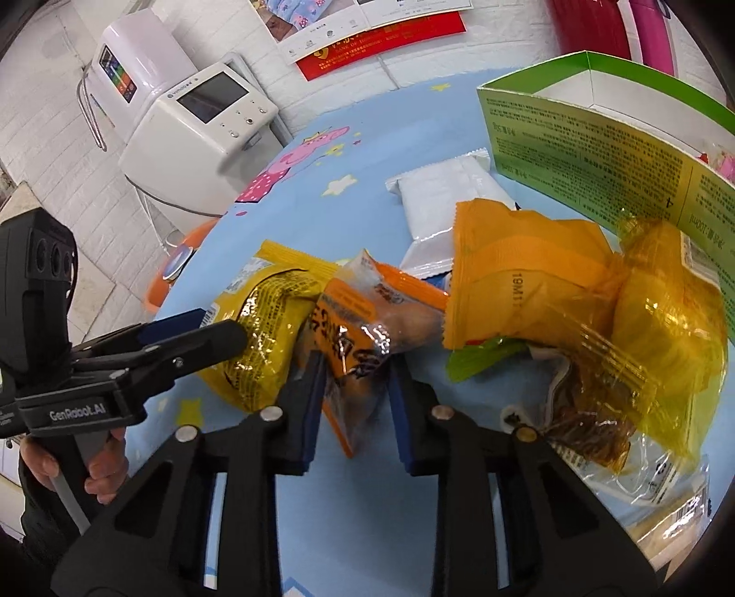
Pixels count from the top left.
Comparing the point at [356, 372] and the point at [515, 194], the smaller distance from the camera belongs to the point at [356, 372].
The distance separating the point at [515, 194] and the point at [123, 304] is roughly 100 cm.
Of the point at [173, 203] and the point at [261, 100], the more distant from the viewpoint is the point at [173, 203].
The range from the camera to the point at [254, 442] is 6 cm.
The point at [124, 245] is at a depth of 69 cm.
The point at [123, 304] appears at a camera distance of 68 cm.
